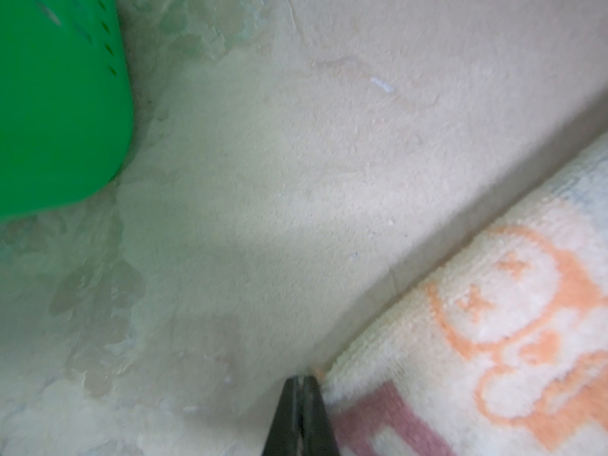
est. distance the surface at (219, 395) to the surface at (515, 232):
12.4 cm
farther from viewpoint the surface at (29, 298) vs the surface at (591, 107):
the surface at (29, 298)
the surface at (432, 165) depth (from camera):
9.2 cm
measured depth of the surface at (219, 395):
10.6 cm
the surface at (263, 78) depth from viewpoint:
9.9 cm
